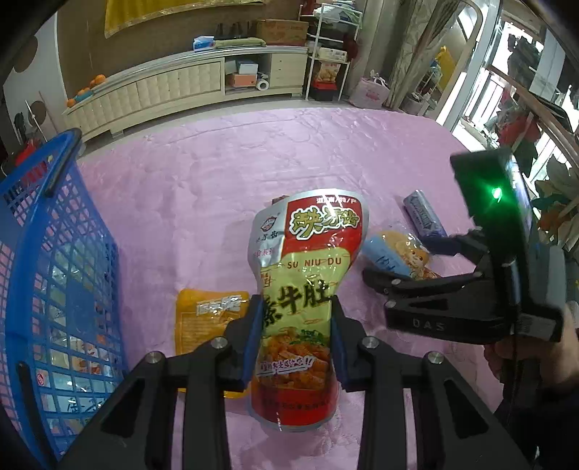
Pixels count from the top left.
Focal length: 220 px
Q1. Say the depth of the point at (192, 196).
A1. About 22.2 centimetres.

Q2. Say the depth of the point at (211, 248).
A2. About 19.2 centimetres.

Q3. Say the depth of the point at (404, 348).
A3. About 16.0 centimetres.

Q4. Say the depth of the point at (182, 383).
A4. About 6.1 centimetres.

